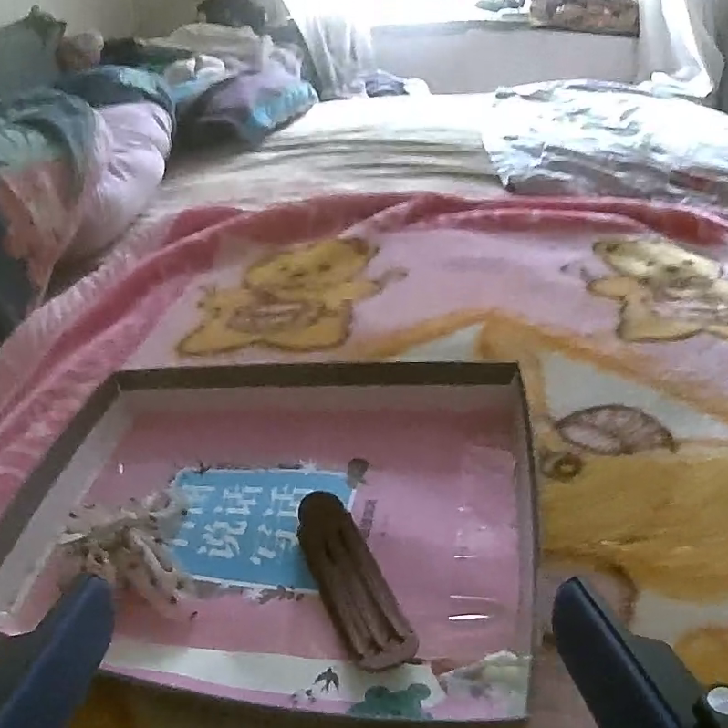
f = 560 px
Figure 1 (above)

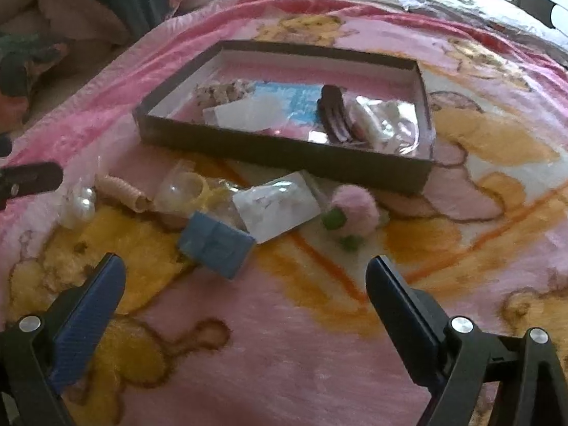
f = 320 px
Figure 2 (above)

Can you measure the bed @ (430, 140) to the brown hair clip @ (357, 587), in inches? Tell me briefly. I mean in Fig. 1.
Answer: About 37.6 inches.
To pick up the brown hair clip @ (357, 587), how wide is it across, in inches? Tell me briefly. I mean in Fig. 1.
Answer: 1.3 inches or so.
